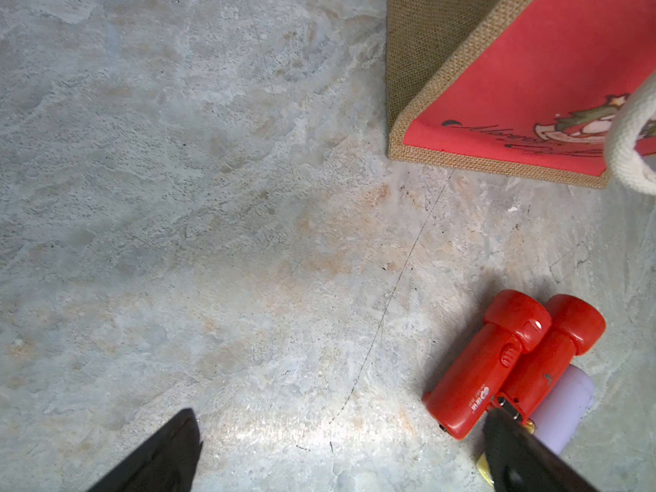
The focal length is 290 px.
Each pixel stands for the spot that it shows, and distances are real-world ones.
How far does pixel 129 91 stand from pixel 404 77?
21.9cm

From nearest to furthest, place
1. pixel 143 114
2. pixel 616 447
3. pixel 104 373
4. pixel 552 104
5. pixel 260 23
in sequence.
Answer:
pixel 552 104, pixel 104 373, pixel 143 114, pixel 260 23, pixel 616 447

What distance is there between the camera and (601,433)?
0.280 meters

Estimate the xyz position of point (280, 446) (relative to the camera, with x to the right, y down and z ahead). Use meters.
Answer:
(-0.036, 0.143, 0.224)

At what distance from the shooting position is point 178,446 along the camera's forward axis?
3.28 inches

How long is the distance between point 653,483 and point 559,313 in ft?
0.729

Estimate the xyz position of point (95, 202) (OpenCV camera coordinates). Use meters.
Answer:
(-0.167, -0.029, 0.219)

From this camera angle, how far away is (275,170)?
246 millimetres

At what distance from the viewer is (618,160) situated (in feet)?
0.501

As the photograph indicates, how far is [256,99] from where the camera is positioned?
24.9cm

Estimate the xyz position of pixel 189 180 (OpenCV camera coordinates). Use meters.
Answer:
(-0.106, -0.047, 0.232)

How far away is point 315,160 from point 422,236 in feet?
0.374

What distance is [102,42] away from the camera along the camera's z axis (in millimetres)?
231

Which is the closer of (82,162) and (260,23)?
(82,162)

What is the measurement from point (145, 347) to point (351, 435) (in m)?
0.169

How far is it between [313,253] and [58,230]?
0.179 meters

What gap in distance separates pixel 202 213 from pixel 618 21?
0.853 ft

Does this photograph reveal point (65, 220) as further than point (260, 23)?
No

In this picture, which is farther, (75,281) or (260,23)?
(260,23)

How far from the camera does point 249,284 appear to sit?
0.233m

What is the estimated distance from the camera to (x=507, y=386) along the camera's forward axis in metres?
0.234

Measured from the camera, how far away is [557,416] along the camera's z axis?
235 mm

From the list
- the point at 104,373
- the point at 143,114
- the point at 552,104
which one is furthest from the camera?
the point at 143,114
